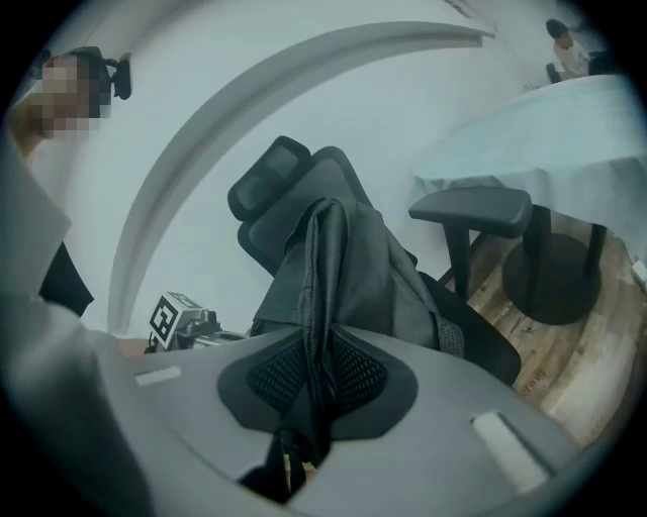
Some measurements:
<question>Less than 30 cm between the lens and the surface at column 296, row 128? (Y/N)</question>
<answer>N.</answer>
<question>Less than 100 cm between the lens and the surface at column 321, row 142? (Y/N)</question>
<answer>Y.</answer>
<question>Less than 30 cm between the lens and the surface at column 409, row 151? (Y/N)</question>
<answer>N.</answer>
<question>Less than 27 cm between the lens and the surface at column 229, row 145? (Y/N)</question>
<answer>N.</answer>
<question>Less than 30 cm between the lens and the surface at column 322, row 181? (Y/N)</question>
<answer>N.</answer>
